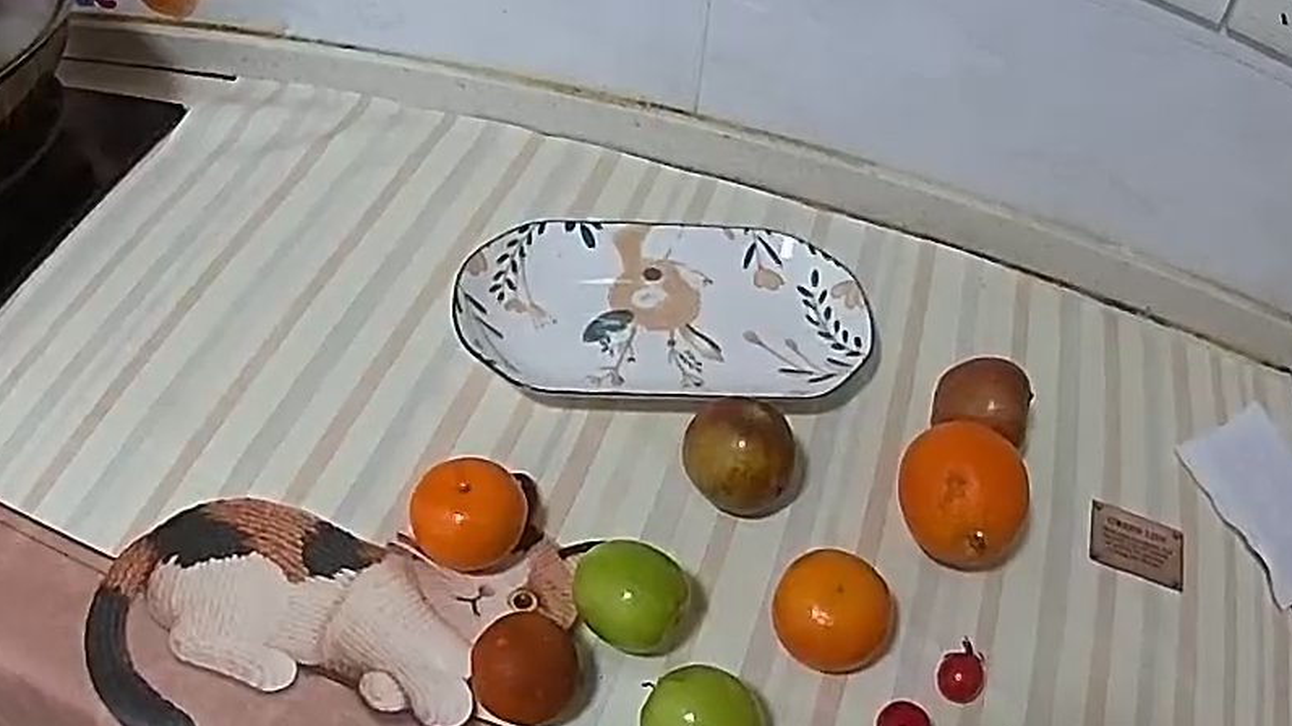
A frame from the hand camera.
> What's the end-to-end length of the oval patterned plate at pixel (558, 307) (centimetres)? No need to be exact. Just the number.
28
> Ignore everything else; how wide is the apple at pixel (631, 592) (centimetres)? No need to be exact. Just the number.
6
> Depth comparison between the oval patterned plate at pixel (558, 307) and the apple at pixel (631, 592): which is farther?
oval patterned plate
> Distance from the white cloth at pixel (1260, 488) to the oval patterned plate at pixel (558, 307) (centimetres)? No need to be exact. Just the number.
52
